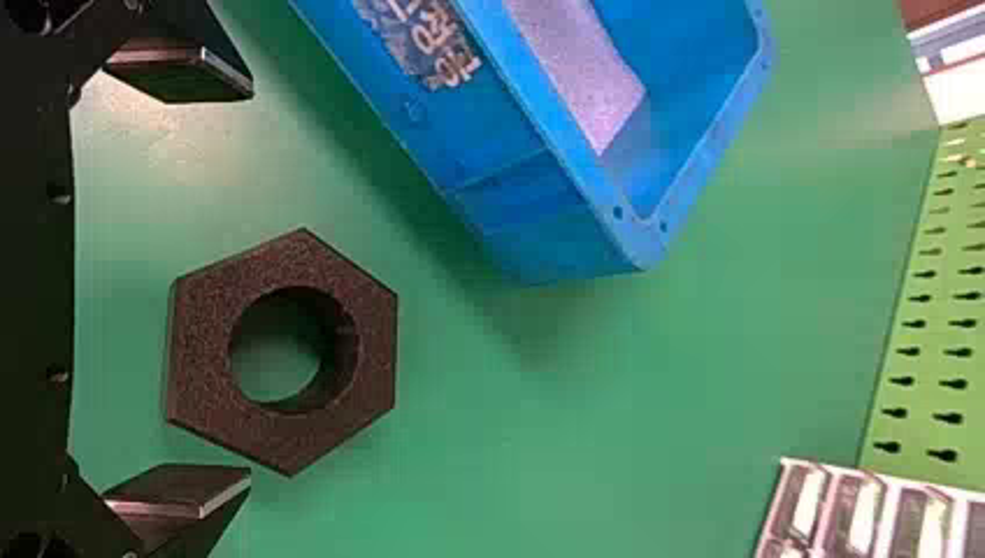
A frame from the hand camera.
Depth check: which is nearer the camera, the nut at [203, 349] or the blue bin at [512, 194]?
The nut.

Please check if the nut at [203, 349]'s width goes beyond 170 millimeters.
No.

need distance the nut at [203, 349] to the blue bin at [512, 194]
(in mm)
153 millimeters.

